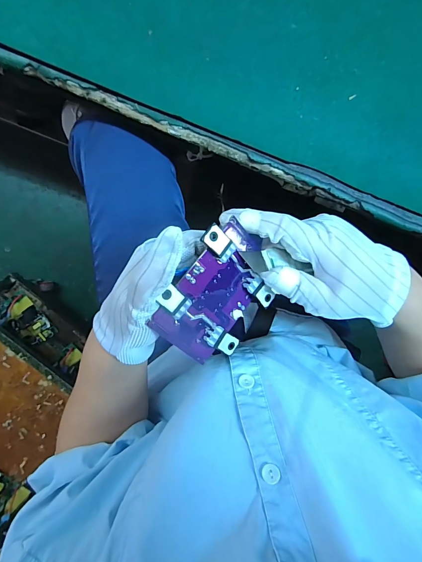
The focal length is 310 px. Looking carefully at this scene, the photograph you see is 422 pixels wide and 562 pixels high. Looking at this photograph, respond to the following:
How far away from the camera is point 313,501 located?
0.20 metres

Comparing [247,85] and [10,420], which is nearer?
[247,85]

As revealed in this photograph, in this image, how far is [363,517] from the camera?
0.615ft

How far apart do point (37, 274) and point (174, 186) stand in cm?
82.8

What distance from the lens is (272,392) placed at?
0.807ft

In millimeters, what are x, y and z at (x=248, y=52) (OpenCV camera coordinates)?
(39, -236, 326)

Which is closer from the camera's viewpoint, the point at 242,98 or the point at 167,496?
the point at 167,496

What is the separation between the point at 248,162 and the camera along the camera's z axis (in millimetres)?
348

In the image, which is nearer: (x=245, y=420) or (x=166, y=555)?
(x=166, y=555)

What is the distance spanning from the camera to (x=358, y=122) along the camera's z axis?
0.34m

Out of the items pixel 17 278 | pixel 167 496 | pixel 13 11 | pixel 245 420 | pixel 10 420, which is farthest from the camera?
pixel 17 278

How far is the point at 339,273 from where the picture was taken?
8.94 inches

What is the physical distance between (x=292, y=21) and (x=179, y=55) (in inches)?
4.73

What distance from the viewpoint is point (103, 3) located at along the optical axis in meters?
0.31

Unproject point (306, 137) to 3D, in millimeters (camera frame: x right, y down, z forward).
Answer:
(103, -155, 341)

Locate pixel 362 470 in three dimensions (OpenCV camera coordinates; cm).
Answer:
(10.0, 12.4, 20.5)

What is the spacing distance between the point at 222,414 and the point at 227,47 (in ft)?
1.16

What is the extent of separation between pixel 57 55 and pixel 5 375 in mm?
690

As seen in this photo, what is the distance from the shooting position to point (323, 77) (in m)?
0.33

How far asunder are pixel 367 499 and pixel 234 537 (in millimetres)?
88

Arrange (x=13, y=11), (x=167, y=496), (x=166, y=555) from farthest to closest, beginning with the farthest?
(x=13, y=11)
(x=167, y=496)
(x=166, y=555)

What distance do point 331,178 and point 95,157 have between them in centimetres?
28.3

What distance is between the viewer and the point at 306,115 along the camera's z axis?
0.34 metres
